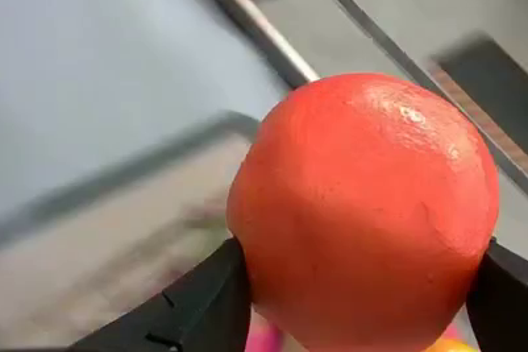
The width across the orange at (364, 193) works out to 5 cm.
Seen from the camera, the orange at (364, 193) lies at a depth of 8 cm.
